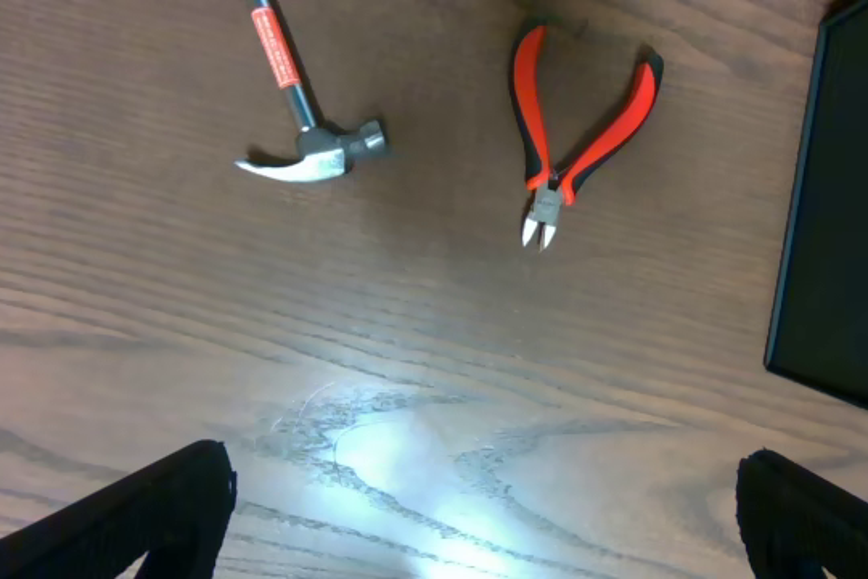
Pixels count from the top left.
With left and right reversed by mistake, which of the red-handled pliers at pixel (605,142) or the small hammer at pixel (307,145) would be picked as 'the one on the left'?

the red-handled pliers

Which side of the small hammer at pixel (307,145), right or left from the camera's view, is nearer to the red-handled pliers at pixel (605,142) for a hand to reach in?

right

